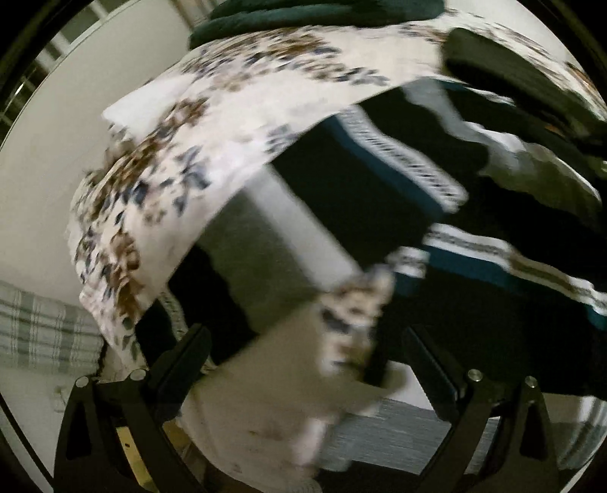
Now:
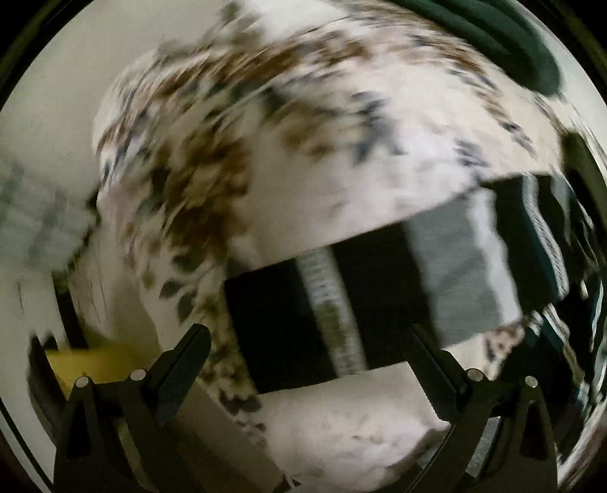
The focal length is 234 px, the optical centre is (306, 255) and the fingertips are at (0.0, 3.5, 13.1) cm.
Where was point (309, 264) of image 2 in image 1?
[164, 299]
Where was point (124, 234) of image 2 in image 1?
[100, 318]
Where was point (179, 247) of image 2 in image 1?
[123, 314]
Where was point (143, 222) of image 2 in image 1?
[106, 305]
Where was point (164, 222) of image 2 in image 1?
[114, 301]
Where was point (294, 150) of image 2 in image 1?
[151, 224]
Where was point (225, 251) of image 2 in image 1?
[138, 307]
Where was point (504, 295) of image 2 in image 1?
[314, 255]
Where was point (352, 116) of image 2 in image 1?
[180, 175]
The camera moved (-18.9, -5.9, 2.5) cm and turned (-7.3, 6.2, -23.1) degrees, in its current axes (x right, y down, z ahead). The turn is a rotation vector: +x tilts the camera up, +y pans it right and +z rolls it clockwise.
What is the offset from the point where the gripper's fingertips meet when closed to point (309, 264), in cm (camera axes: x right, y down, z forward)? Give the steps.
Same point in image 1: (164, 299)
Lens distortion: too large to triangulate
Depth by eye ≈ 18.7 cm
Right of the camera = (x - centre x) × depth / focal length = (309 - 306) × 18.7 / 234 = 0.2 cm
Down from the camera = (y - centre y) × depth / focal length = (264 - 255) × 18.7 / 234 = 0.7 cm
From the fingertips = (right, down, depth) - fingertips = (0.2, 0.7, 18.7) - (0.0, 3.5, 13.1) = (0.2, -2.8, 5.6) cm
Between the fingers? no
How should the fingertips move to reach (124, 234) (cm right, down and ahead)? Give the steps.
Same point in image 1: (100, 318)
Lens distortion: too large to triangulate
Depth by eye ≈ 22.4 cm
Right of the camera ≈ -22.7 cm
Down from the camera ≈ -2.6 cm
From the fingertips = (right, down, depth) - fingertips = (-22.7, -2.6, 22.4) - (0.0, 3.5, 13.1) = (-22.7, -6.1, 9.3) cm
Between the fingers? no
